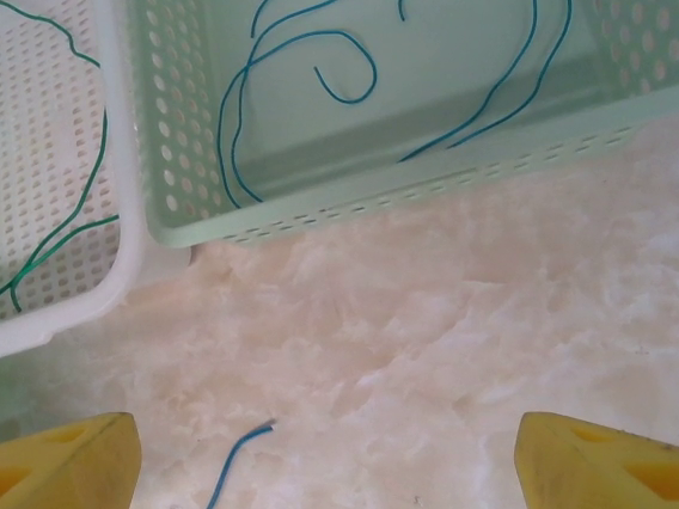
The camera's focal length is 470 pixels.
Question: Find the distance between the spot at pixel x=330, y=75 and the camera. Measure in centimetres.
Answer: about 31.2 centimetres

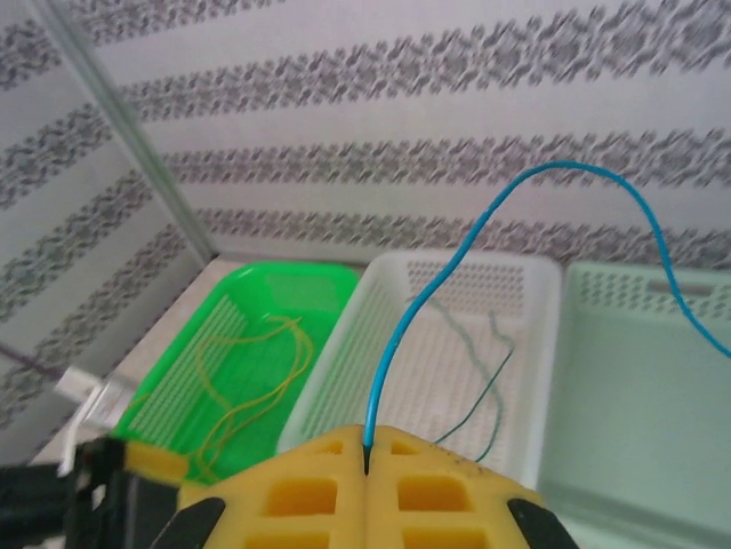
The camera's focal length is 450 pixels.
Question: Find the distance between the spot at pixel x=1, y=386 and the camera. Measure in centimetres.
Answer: about 71.7 centimetres

